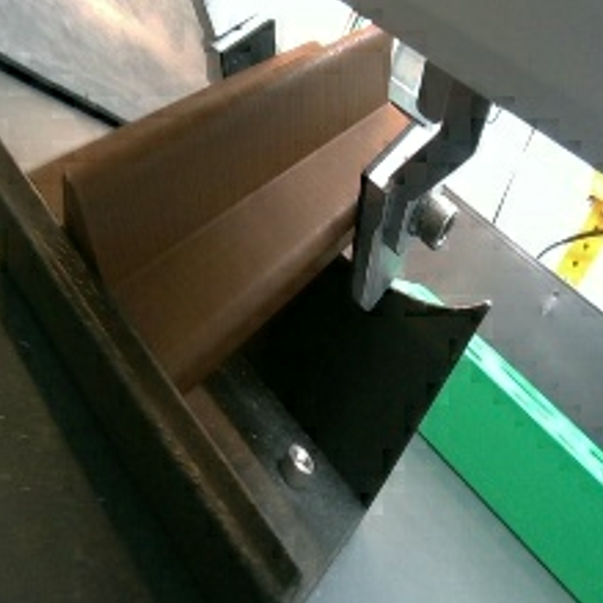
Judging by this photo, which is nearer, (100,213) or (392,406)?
(100,213)

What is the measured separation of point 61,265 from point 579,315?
0.568 metres

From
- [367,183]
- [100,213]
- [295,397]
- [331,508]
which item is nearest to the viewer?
[100,213]

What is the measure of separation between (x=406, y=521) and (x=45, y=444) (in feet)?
0.469

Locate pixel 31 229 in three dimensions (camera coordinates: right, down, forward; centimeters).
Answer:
(-5.2, -1.0, 8.1)

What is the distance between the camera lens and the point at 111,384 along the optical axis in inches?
2.99

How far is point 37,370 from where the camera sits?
0.109 m

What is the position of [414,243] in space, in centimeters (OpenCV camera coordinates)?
(15.0, -5.8, 57.6)

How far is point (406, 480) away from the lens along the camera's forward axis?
21.5 cm

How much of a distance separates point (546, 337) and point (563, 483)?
30.3 centimetres

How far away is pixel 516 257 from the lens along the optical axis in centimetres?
54.1

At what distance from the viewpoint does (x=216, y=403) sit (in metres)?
0.139

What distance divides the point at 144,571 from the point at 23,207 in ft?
0.203

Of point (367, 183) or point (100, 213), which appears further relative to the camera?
point (367, 183)

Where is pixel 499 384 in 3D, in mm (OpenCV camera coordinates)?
(122, 38, 268)

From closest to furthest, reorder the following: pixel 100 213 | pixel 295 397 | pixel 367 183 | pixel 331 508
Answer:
1. pixel 100 213
2. pixel 367 183
3. pixel 331 508
4. pixel 295 397

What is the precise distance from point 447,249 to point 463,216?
0.131 ft

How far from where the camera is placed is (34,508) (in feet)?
0.276

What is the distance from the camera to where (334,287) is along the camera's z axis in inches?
6.27

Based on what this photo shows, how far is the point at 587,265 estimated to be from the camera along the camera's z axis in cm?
56.0

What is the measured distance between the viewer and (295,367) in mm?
165

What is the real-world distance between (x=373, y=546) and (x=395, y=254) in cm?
8.2

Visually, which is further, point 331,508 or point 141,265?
point 331,508
